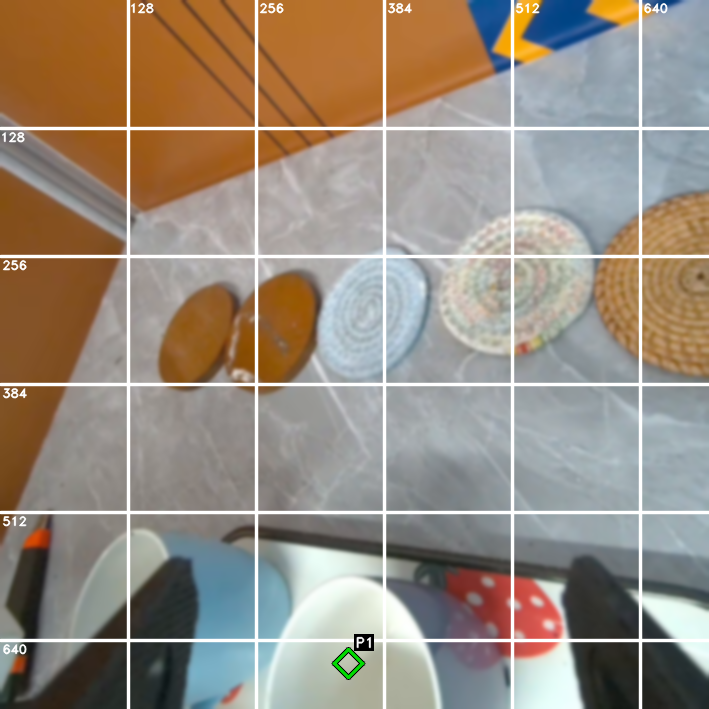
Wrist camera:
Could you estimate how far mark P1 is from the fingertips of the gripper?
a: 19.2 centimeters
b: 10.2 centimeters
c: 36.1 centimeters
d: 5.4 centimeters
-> a: 19.2 centimeters
